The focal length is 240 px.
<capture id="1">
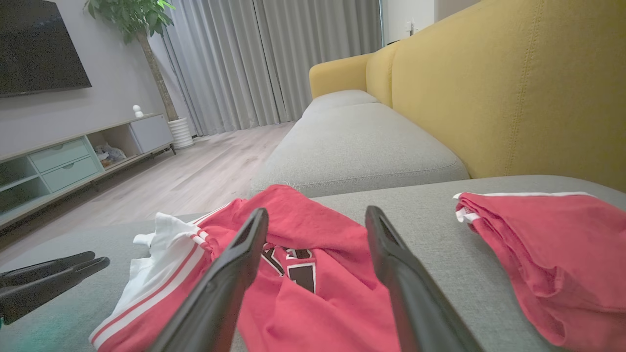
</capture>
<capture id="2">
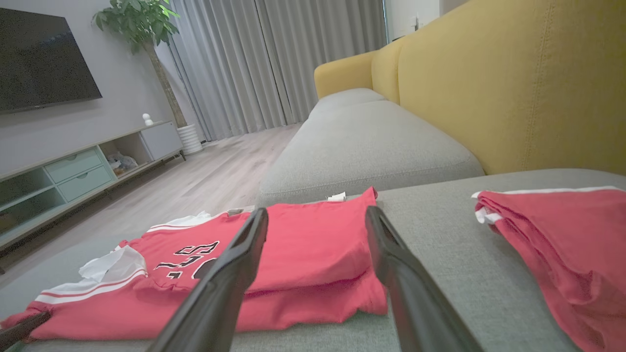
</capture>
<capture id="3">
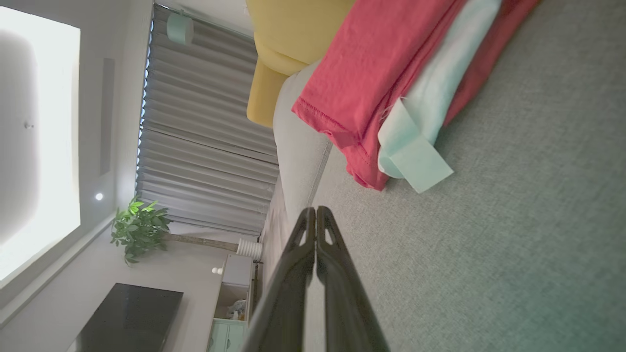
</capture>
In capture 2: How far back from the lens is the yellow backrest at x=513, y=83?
Its depth is about 1.4 feet.

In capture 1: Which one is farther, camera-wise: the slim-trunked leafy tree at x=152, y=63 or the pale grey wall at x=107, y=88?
the slim-trunked leafy tree

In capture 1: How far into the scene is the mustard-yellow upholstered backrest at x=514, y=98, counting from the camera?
It's 1.4 feet away.

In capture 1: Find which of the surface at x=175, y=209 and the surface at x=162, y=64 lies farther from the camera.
I'd go with the surface at x=162, y=64.

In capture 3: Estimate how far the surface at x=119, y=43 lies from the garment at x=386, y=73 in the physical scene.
About 13.1 feet apart.

